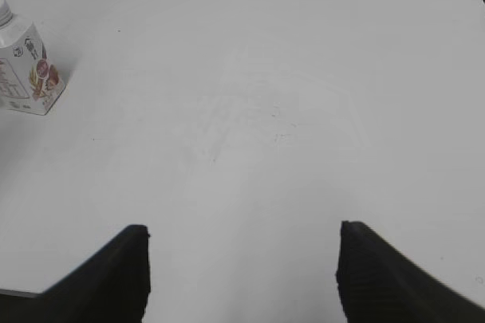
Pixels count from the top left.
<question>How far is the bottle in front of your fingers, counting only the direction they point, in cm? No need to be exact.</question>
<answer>31 cm.</answer>
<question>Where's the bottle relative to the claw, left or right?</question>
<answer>Left.</answer>
